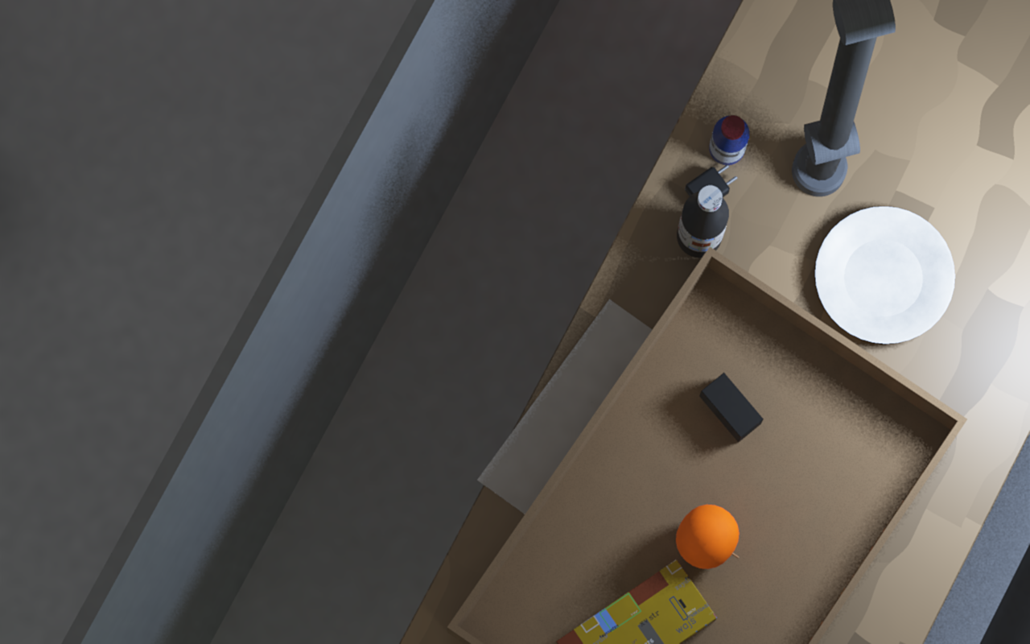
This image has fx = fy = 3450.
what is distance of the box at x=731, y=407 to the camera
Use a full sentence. From the lens, the box at x=731, y=407 is about 4.47 m away.
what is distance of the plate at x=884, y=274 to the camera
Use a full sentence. From the lens, the plate at x=884, y=274 is about 4.55 m away.
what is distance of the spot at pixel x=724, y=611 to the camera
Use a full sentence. From the lens, the spot at pixel x=724, y=611 is about 4.47 m away.
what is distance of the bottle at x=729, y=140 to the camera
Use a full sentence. From the lens, the bottle at x=729, y=140 is about 4.48 m away.
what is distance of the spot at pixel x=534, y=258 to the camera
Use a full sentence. From the lens, the spot at pixel x=534, y=258 is about 5.28 m away.
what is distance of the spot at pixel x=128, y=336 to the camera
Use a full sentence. From the lens, the spot at pixel x=128, y=336 is about 5.25 m away.
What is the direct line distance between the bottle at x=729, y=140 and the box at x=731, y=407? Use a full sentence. A straight line from the bottle at x=729, y=140 to the box at x=731, y=407 would be 0.35 m long.
